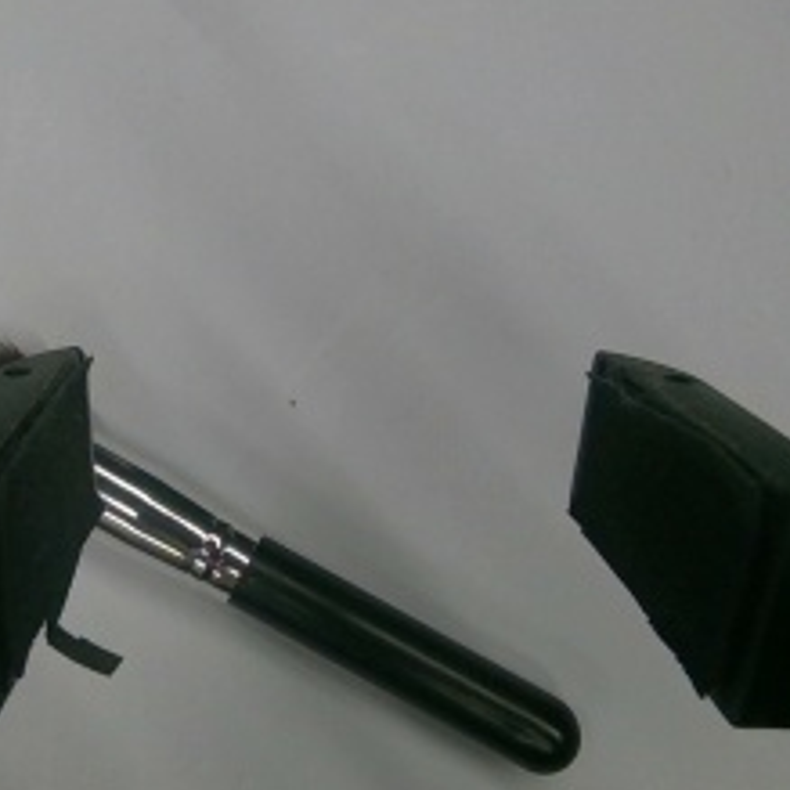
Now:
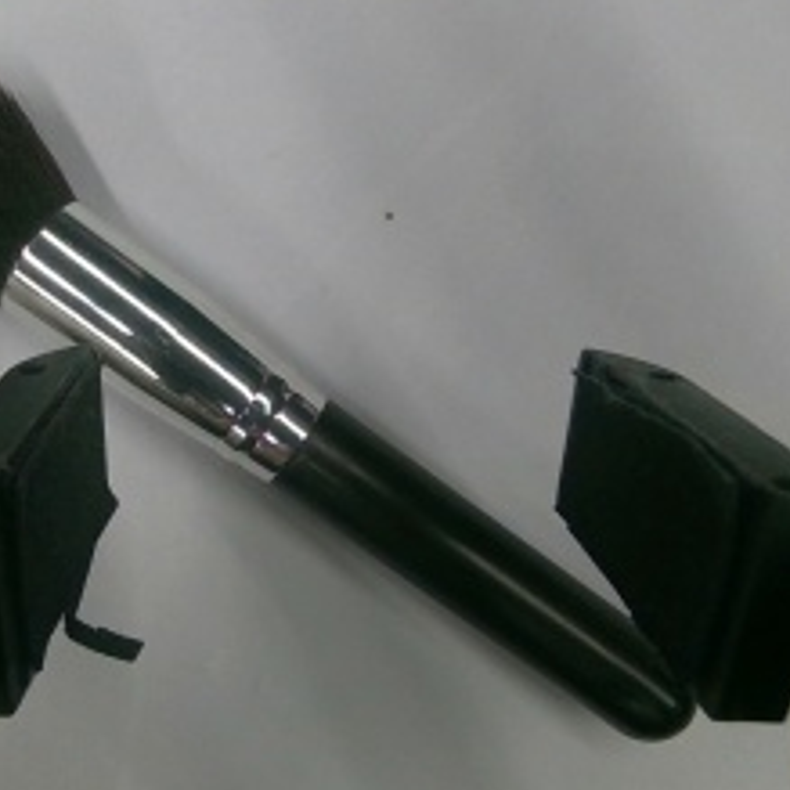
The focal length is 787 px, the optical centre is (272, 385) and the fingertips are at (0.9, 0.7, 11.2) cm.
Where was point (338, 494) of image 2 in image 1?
[276, 601]
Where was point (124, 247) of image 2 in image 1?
[109, 446]
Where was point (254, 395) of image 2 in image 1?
[207, 535]
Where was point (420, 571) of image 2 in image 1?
[347, 653]
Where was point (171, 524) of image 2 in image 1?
[155, 652]
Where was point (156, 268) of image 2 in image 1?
[134, 458]
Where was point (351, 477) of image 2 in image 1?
[286, 588]
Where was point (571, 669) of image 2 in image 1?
[472, 715]
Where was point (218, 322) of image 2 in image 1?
[177, 488]
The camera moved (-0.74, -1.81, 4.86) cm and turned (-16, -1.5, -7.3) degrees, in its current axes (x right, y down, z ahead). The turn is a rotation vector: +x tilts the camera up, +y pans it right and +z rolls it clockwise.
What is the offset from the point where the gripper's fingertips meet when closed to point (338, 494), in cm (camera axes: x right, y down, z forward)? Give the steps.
In image 1: (276, 601)
Lens distortion: small
Corrected for the turn = (276, 601) rotated by (16, 1.5, 7.3) degrees = (283, 377)
Disparity in y = 377 - 494 = -117 px
Pixels from centre = 377 - 385 = -8 px
Depth = (focal length * move down - pixels from centre * move ahead) / disparity = (787 * (-1.81) - (-8) * 4.86) / (-117) = (-1424.47 - (-38.88)) / (-117) = -1385.59 / (-117) = 11.8 cm
Right of the camera = (x - centre x) * depth / focal length = (338 - 272) * 11.8 / 787 = 1.0 cm
Down from the camera = (y - centre y) * depth / focal length = (494 - 385) * 11.8 / 787 = 1.6 cm
Offset = (right, down, depth) - fingertips = (1.0, 1.6, 11.8) - (0.9, 0.7, 11.2) = (0.1, 0.9, 0.6) cm
Between the fingers? maybe
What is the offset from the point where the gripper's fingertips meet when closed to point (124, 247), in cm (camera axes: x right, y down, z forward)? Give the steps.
In image 1: (109, 446)
Lens distortion: small
Corrected for the turn = (109, 446) rotated by (16, 1.5, 7.3) degrees = (135, 204)
Disparity in y = 204 - 247 = -43 px
Pixels from centre = 204 - 385 = -181 px
Depth = (focal length * move down - pixels from centre * move ahead) / disparity = (787 * (-1.81) - (-181) * 4.86) / (-43) = (-1424.47 - (-879.66)) / (-43) = -544.81 / (-43) = 12.7 cm
Right of the camera = (x - centre x) * depth / focal length = (124 - 272) * 12.7 / 787 = -2.4 cm
Down from the camera = (y - centre y) * depth / focal length = (247 - 385) * 12.7 / 787 = -2.2 cm
Offset = (right, down, depth) - fingertips = (-2.4, -2.2, 12.7) - (0.9, 0.7, 11.2) = (-3.3, -2.9, 1.5) cm
Between the fingers? no
